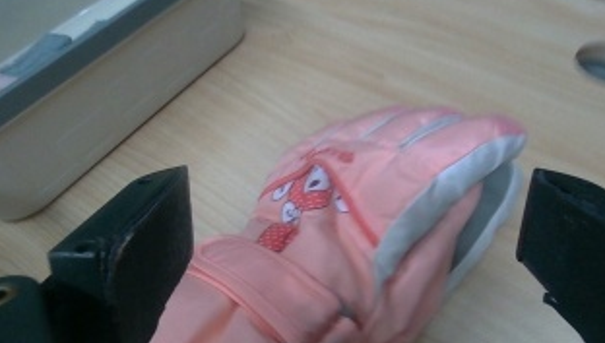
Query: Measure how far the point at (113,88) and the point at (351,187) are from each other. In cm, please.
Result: It's about 19.4 cm.
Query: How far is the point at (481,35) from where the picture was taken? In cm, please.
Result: Maybe 35.0 cm.
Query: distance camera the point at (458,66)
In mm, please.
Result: Its depth is about 331 mm.
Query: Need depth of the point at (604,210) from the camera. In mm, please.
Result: Estimated at 71 mm.
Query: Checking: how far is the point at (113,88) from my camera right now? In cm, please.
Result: About 28.4 cm.
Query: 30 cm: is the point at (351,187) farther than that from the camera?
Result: No.
